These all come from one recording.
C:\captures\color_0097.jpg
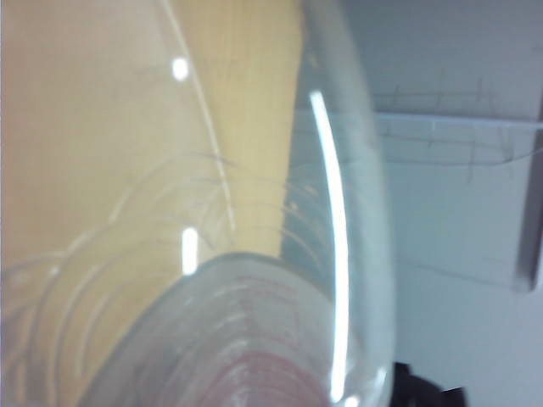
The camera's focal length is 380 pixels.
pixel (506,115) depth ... 1.46m.
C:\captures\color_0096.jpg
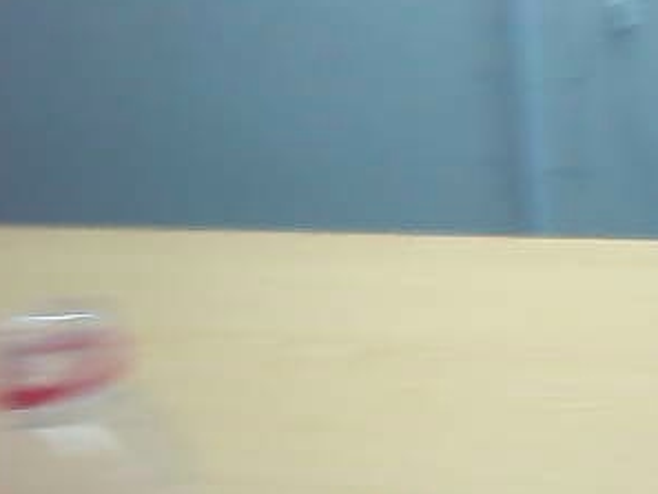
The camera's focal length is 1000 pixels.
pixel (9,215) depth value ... 2.69m.
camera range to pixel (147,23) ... 2.26m.
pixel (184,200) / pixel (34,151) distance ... 0.41m.
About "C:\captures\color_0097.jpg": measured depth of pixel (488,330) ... 1.53m.
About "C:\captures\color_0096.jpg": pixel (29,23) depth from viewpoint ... 2.40m.
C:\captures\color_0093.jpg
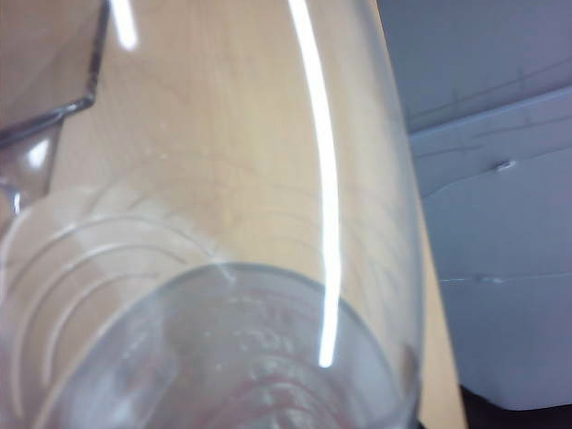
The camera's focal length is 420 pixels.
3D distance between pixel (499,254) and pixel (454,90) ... 0.64m.
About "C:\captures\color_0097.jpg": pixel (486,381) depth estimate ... 1.54m.
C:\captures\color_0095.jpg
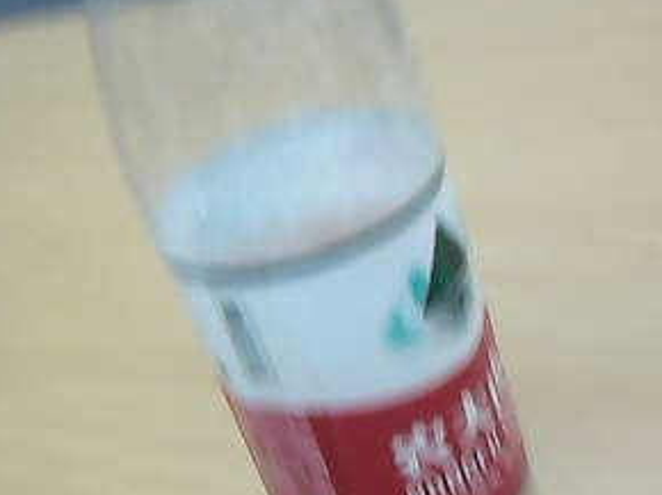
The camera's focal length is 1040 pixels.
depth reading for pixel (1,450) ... 0.39m.
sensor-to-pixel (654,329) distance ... 0.35m.
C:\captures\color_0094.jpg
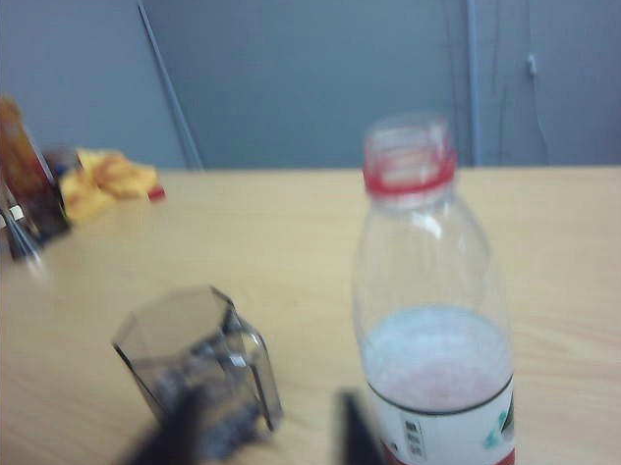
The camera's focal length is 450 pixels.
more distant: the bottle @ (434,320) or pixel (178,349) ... Pixel (178,349).
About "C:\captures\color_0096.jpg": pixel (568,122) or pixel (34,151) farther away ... Pixel (34,151).
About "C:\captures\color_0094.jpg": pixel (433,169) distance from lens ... 0.14m.
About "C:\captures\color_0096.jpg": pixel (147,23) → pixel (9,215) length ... 0.71m.
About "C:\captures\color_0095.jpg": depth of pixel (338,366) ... 0.21m.
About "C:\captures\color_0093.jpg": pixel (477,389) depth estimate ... 1.62m.
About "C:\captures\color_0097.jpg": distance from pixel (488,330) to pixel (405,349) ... 0.33m.
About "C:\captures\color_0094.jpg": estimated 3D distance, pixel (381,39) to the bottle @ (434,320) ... 1.83m.
